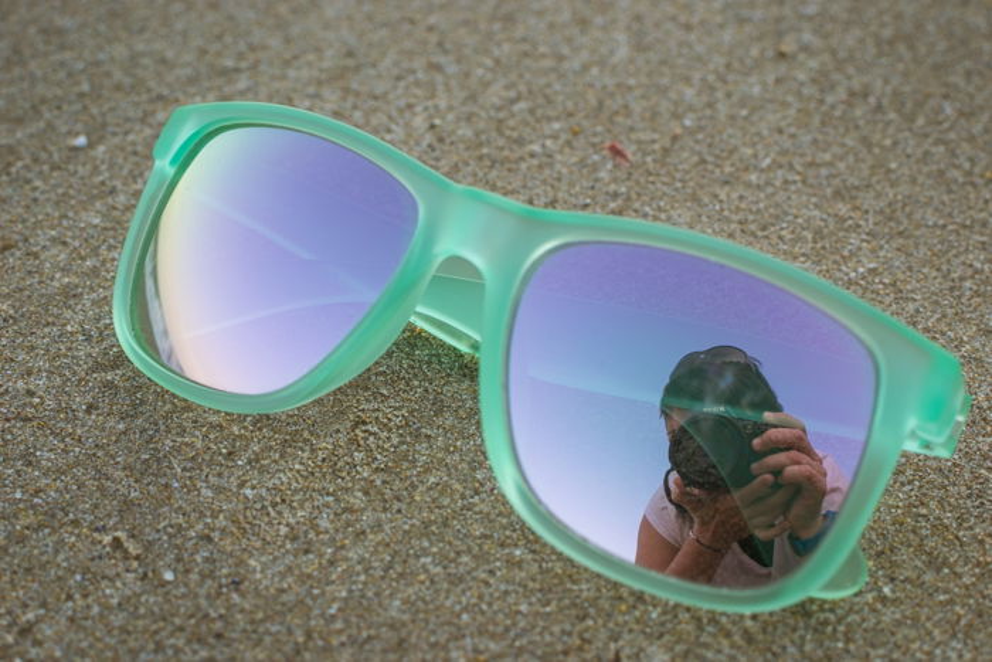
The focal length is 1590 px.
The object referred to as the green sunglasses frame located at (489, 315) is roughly one hundred thirty-two millimetres long.
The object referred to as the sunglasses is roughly one hundred thirty-six millimetres long.
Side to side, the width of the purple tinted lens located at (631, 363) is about fifty-five millimetres.
